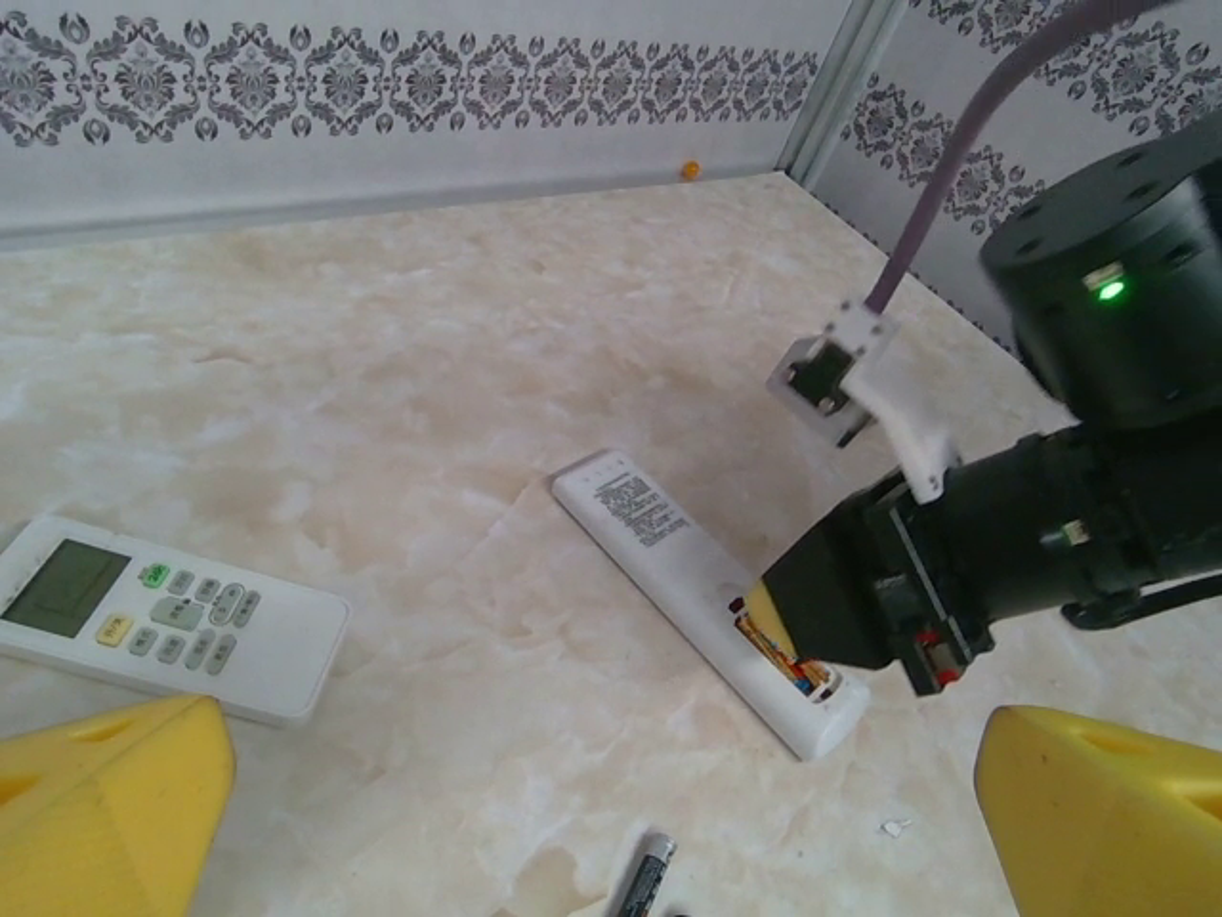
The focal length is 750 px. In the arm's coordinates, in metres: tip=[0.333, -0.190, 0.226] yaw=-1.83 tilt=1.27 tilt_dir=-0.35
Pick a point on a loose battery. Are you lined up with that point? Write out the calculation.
Loose battery: pixel (646, 879)
Where the gripper would land if lowered vertically: below the picture
Error right in the picture: about 0.076 m
Error up in the picture: about 0.047 m
Picture right, in the arm's axes = (cos(yaw), sin(yaw)) = (cos(-1.83), sin(-1.83)) = (-0.256, -0.967)
Picture up, in the arm's axes = (-sin(yaw), cos(yaw)) = (0.967, -0.256)
Move = error right * picture right + error up * picture up = 0.076 * (-0.256, -0.967) + 0.047 * (0.967, -0.256) = (0.026, -0.086) m
New position = tip + move = (0.333, -0.190) + (0.026, -0.086) = (0.359, -0.276) m
Distance to move = sqrt(0.026^2 + (-0.086)^2) = 0.090 m
Lined up (within 0.02 m)? 0.090 >= 0.02, so no
